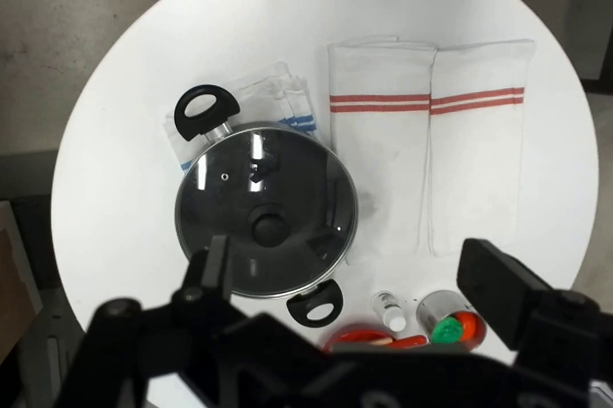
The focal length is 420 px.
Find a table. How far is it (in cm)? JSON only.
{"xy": [118, 186], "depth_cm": 65.6}
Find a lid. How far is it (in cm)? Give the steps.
Pixel: (271, 181)
Edge pixels: (195, 159), (339, 262)
Apparent span = sqrt((339 - 195)**2 + (262 - 159)**2) = 177 px
Physical span ~ 24.3 cm
Depth = focal length * physical span / apparent span = 420 * 24.3 / 177 = 57.7 cm
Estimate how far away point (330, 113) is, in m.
0.63
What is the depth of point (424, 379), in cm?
8.8
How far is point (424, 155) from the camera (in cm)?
65.6
